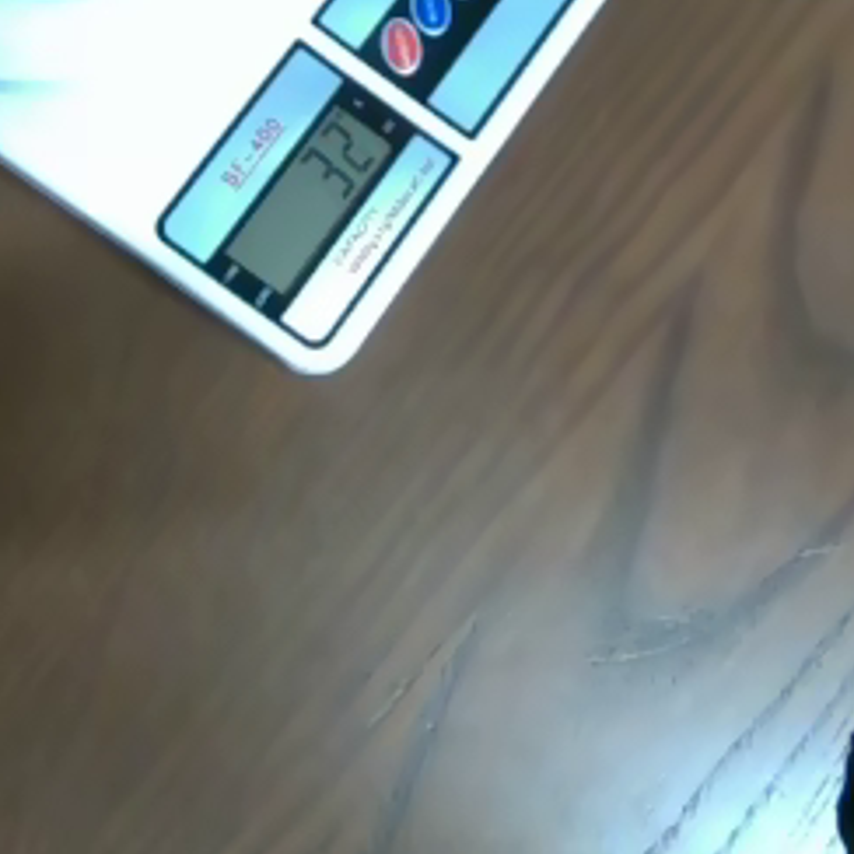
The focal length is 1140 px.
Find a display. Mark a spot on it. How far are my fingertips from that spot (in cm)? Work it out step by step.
Where the fingertips would meet: pixel (309, 743), depth ≈ 9.5 cm
Display: pixel (337, 162), depth ≈ 30.8 cm
Ahead = object depth - fingertip depth = 30.8 - 9.5 = 21.3 cm
Right of the fingertips ≈ 0.5 cm
Down from the fingertips ≈ -8.2 cm
Total distance = √(ahead² + right² + down²) = √(21.3² + 0.5² + (-8.2)²) = 22.8 cm
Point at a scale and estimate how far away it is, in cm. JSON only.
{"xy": [260, 99], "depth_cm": 30.7}
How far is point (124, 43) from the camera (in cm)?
29.7
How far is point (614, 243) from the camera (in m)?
0.324
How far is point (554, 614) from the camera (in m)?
0.303
